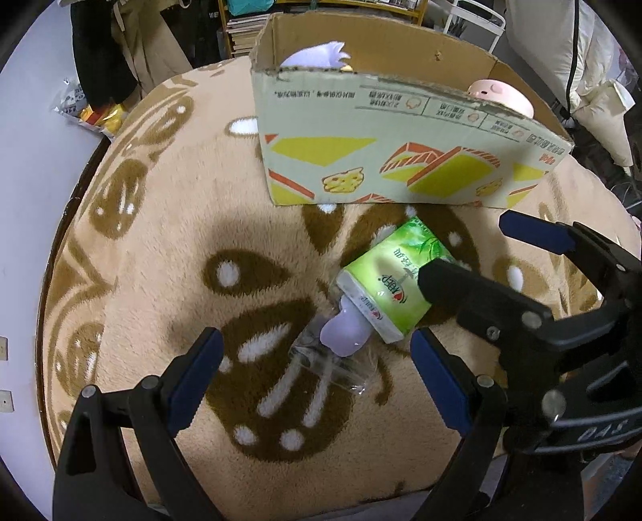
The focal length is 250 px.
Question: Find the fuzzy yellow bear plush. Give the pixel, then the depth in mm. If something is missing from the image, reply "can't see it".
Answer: can't see it

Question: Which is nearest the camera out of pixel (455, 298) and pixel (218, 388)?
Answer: pixel (455, 298)

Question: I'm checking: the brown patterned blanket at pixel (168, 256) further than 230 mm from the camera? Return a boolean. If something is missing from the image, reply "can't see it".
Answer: false

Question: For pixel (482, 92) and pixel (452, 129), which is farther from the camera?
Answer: pixel (482, 92)

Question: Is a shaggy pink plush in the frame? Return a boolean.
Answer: false

